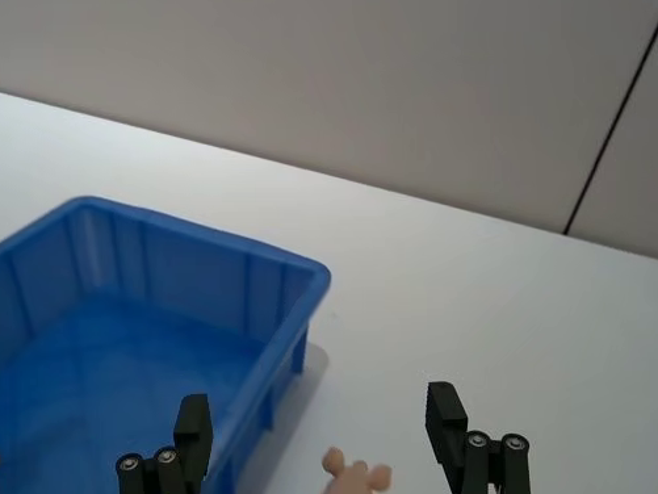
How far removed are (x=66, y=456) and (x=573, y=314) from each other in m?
0.371

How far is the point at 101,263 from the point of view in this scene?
1.144ft

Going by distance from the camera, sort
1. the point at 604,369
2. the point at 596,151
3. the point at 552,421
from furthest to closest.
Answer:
the point at 596,151 → the point at 604,369 → the point at 552,421

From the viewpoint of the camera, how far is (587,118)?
0.471 m

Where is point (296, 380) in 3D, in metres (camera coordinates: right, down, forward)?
(-0.021, 0.084, 0.321)

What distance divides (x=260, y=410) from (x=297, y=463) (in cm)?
3.7

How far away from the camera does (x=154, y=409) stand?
284mm

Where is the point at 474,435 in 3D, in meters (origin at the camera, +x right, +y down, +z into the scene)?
(0.044, 0.057, 0.156)

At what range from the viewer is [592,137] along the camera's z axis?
47.7 cm

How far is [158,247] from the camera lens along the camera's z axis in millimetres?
328

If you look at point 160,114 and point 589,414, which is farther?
point 160,114

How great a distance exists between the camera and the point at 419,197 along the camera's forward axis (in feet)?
1.851

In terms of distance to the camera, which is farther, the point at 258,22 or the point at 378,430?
the point at 258,22

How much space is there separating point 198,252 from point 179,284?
3.3 centimetres

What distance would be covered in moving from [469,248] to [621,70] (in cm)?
19.1

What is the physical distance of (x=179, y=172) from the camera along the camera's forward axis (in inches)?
21.04

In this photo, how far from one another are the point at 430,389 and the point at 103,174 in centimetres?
44.7

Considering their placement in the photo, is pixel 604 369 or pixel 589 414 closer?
pixel 589 414

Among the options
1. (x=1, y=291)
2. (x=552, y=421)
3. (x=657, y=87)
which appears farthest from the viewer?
(x=657, y=87)

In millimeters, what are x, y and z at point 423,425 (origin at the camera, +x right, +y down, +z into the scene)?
(56, 106, 306)

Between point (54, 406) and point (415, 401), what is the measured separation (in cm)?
21.1

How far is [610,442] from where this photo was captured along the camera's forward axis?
313 mm

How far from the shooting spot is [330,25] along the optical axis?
50.4 centimetres
